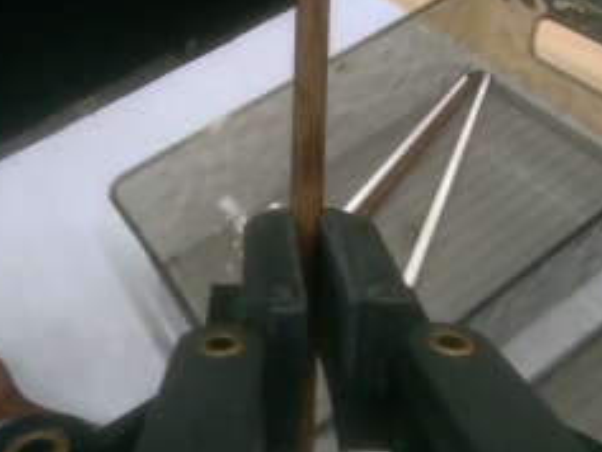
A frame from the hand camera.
The distance from the camera to the spot at pixel (422, 19) is 0.319m.
The distance from the camera to the spot at pixel (207, 95) is 0.409m.
The Euclidean distance from the spot at pixel (422, 19) to the brown chopstick at (308, 74) measures 0.249m.
The distance between the lens and the brown chopstick at (308, 74) is 0.097m.
Looking through the camera, the spot at pixel (115, 369) is about 0.287m away.
